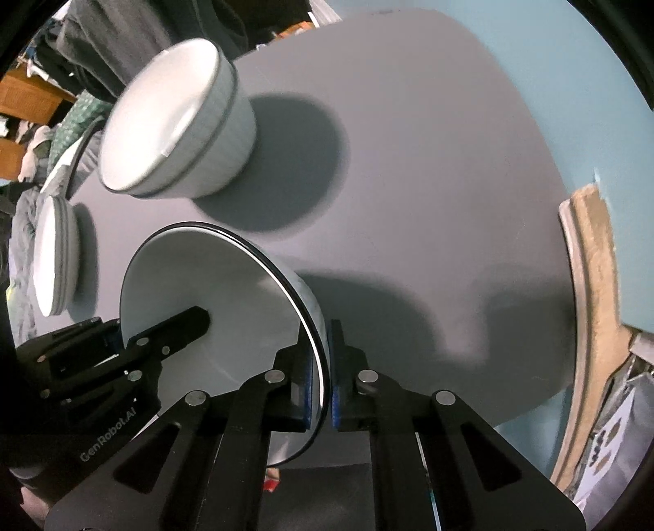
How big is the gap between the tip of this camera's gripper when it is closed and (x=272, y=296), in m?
0.033

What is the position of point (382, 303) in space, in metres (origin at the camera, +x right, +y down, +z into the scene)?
(0.039, 0.023, 0.145)

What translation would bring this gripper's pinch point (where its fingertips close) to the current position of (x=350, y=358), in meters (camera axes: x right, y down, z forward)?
(0.012, -0.001, -0.040)

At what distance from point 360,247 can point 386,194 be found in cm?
3.6

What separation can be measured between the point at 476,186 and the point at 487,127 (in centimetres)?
4.9

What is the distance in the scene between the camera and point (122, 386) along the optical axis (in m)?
0.070

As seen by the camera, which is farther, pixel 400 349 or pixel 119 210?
pixel 119 210

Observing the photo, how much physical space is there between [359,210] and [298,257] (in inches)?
1.86

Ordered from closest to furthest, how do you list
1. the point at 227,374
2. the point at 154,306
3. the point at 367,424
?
1. the point at 367,424
2. the point at 154,306
3. the point at 227,374

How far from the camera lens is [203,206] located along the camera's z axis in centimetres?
17.2

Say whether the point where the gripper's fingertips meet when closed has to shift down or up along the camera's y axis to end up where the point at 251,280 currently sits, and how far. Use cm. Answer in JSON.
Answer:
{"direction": "up", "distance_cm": 2.8}

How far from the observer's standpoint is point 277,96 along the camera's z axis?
158 millimetres

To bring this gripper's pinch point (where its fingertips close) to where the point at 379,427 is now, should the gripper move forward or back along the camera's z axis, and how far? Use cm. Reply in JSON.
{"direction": "back", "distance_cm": 7.5}

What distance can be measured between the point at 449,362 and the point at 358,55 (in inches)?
9.11

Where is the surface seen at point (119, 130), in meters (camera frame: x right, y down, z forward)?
(-0.122, -0.083, 0.103)

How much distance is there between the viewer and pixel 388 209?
0.471 feet

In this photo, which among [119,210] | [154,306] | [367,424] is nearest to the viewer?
[367,424]

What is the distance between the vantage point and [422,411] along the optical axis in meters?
0.065

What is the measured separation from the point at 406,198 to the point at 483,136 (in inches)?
3.00

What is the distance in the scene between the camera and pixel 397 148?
141 mm

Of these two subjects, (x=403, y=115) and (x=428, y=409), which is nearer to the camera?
(x=428, y=409)

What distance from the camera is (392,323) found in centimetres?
14.3

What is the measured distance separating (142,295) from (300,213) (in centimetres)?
10.5

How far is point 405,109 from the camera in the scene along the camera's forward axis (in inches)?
5.45

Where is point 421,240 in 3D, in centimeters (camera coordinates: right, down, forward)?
(6.2, -1.5, 13.9)

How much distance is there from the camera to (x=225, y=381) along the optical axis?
0.134 m

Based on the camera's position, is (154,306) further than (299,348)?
Yes
